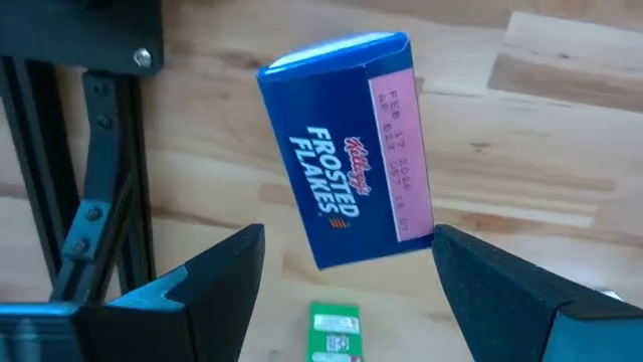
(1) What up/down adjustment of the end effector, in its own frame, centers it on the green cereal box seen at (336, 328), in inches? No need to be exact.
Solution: Move 5 inches down.
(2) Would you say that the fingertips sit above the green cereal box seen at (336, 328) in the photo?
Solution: Yes.
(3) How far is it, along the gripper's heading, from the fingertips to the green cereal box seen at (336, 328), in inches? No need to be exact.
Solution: Looks like 4 inches.
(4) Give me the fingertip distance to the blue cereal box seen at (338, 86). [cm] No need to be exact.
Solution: 5 centimetres away.
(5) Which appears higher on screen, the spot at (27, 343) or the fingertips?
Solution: The fingertips are higher in the picture.
